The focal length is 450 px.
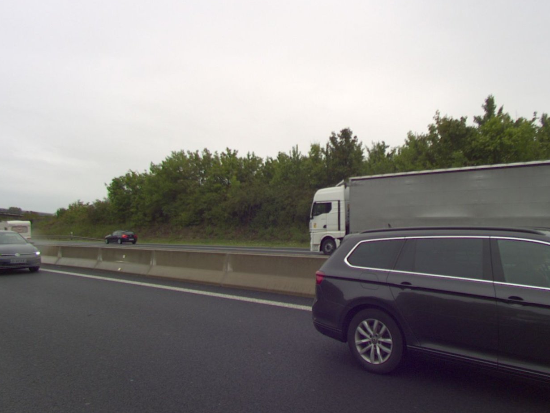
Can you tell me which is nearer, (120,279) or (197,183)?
(120,279)

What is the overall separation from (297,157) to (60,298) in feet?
127

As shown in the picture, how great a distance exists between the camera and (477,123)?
3513 centimetres

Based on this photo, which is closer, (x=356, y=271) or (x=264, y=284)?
(x=356, y=271)

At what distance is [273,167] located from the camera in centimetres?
5110

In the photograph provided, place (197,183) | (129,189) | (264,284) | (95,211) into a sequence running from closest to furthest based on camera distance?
(264,284), (197,183), (129,189), (95,211)

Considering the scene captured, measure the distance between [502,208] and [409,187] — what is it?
4311mm

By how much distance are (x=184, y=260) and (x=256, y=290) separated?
3.14 meters

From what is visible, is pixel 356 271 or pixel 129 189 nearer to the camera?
pixel 356 271

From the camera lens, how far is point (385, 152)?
46905 millimetres

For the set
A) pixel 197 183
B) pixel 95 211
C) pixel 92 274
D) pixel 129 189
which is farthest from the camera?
pixel 95 211

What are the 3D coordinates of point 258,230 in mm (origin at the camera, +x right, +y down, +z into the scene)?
(-1576, 2313, 44311)

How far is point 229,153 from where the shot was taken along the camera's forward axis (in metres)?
52.4

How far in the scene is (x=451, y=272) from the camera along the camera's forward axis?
477 centimetres

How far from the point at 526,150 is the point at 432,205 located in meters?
17.4

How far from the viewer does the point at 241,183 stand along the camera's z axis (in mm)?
50803

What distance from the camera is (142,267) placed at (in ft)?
45.9

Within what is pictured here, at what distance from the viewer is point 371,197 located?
22.4 meters

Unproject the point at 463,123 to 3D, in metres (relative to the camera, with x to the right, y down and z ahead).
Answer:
(14.63, -6.26, 34.17)

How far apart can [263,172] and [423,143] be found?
18336mm

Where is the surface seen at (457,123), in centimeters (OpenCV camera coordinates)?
(1389, -612, 3363)

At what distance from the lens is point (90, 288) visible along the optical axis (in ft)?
38.0

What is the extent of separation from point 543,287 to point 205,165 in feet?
176
